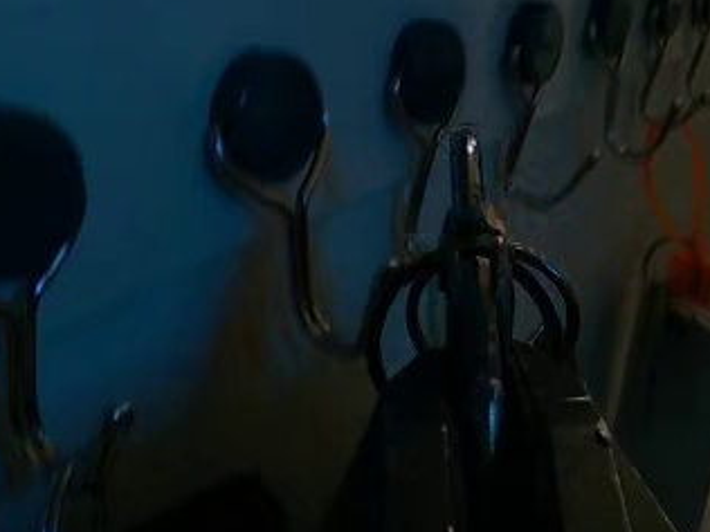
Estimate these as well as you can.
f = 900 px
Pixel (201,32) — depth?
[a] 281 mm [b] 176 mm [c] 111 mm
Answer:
[c]
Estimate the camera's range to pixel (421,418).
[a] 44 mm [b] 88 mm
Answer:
[b]
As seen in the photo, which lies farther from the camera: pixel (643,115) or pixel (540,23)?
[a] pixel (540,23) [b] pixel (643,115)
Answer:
[b]
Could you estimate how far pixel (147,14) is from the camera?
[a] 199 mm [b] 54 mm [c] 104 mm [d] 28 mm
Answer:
[c]
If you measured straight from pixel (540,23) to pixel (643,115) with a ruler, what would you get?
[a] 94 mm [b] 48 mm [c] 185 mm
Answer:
[a]
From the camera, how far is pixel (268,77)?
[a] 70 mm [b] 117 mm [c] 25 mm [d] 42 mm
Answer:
[b]
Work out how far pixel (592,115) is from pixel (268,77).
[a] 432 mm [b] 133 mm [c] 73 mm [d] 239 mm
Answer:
[b]
